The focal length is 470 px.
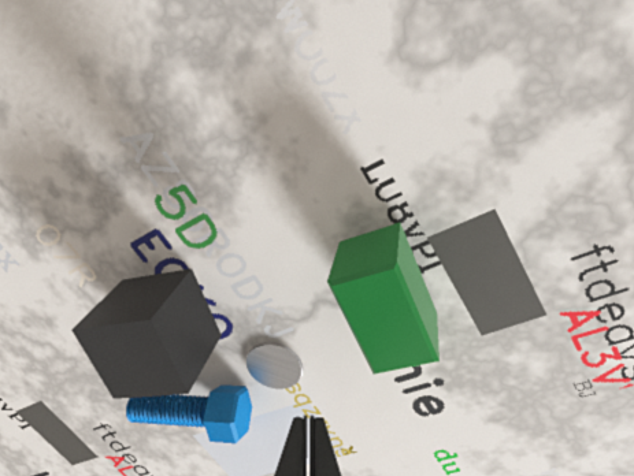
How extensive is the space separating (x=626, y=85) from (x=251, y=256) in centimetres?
11.4

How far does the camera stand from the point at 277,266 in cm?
15.8

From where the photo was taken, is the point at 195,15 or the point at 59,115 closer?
the point at 195,15

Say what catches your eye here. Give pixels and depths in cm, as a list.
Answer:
- block [385, 300]: 12.5 cm
- cube [149, 335]: 14.2 cm
- bolt [193, 411]: 18.0 cm
- coin [274, 365]: 17.6 cm

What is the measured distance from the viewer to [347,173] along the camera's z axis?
5.43 inches

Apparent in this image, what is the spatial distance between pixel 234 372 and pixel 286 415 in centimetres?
2.8

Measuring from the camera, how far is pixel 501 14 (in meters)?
0.11

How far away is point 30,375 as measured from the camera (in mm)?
210

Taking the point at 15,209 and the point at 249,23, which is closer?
the point at 249,23

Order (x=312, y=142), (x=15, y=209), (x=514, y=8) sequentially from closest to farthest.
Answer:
(x=514, y=8) < (x=312, y=142) < (x=15, y=209)

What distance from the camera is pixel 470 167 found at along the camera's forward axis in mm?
130

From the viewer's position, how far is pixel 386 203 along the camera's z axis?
14.0 centimetres

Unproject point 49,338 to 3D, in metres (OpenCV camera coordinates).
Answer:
(-0.112, 0.042, 0.196)

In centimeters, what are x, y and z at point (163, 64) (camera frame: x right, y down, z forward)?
(-4.3, -4.9, 13.3)

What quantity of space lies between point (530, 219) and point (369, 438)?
0.355 feet

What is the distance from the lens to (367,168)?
13.6 cm

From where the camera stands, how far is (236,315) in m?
0.17

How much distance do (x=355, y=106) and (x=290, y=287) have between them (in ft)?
0.21
